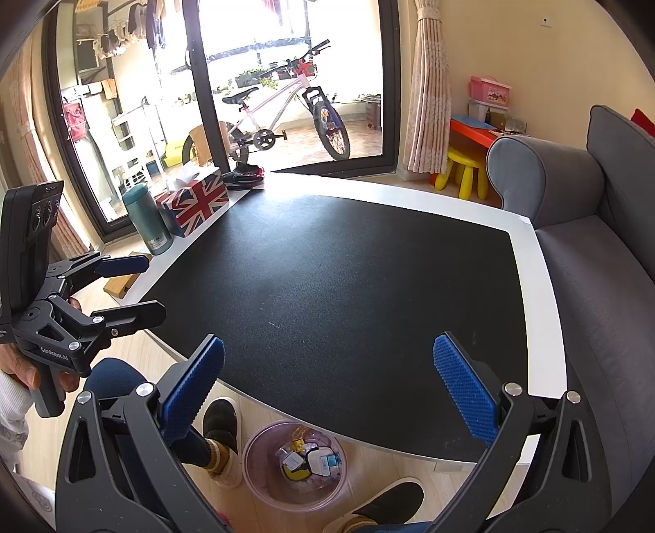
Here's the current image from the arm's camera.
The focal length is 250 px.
Prompt: Which object has the greater depth, the Union Jack tissue box located at (196, 201) or the teal bottle located at (147, 219)? Reply in plain English.
Response: The Union Jack tissue box sits farther back.

Prompt: How much distance separates the camera from the point at (319, 275)? Round it. Reply in plain English.
Response: Its depth is about 39 cm.

Prompt: What's the distance to the point at (515, 228) from the camera position? Round it. Reply in plain English.
Response: Estimated at 44 cm.

Prompt: camera to the point at (310, 217) distance pls
Round it. Reply in plain English.
Response: Approximately 51 cm.

Prompt: Depth to the point at (208, 327), please. Round it. Reply in plain English.
Response: Depth: 34 cm.

Prompt: So how far away from us is the point at (350, 475) in this picture? Round it. Reply in plain English.
Response: About 49 cm from the camera.

